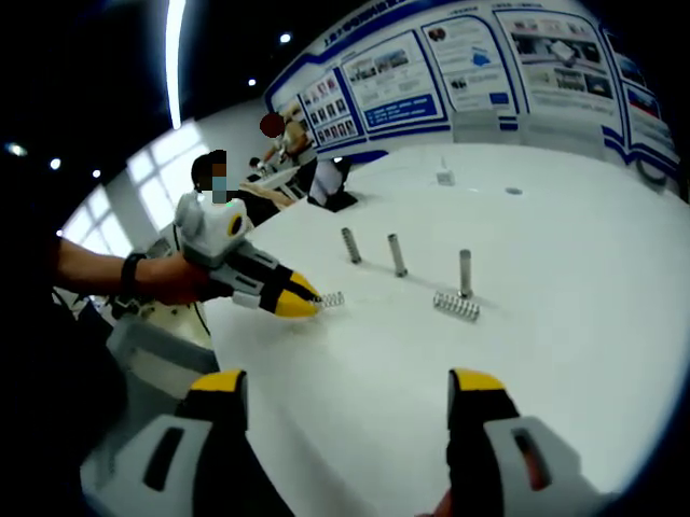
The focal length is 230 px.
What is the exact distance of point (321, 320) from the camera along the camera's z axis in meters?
0.271

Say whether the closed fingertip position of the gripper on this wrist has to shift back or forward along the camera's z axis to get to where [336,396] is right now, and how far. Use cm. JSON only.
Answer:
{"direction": "forward", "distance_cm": 5.7}

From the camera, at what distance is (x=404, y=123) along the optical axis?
6.909ft

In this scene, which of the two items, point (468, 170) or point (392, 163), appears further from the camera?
point (392, 163)

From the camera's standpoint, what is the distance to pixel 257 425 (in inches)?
6.75

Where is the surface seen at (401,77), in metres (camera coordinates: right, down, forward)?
(0.546, -1.961, 1.678)

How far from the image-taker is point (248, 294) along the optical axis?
0.223 m

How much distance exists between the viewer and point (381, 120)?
90.03 inches

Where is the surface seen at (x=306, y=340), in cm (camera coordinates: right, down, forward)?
(-4.9, 8.7, 25.2)

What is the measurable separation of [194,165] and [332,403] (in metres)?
1.055

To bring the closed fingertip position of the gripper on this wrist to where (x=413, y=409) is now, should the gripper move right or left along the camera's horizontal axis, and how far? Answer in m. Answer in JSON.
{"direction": "right", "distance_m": 0.048}

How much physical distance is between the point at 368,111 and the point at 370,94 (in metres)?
0.247

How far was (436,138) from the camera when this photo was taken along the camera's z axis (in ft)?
6.465

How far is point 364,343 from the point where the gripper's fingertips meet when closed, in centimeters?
10.1

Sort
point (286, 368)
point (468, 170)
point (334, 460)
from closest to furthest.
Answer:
point (334, 460) < point (286, 368) < point (468, 170)

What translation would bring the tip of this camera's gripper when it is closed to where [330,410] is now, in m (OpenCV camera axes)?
(-0.020, 0.067, 0.046)

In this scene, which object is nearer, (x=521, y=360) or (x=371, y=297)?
(x=521, y=360)

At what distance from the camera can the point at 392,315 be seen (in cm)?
24.2

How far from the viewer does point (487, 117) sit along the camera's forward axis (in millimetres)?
1278

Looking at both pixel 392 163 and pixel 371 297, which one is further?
pixel 392 163

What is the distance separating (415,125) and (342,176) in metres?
2.113

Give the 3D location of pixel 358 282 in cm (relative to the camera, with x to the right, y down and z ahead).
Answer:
(1.3, 2.2, 30.8)

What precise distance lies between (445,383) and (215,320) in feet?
1.232

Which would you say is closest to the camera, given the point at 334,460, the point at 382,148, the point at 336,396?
the point at 334,460

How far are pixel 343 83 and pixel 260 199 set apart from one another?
2368 mm

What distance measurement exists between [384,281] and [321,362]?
0.429 feet

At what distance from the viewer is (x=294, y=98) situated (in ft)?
9.604
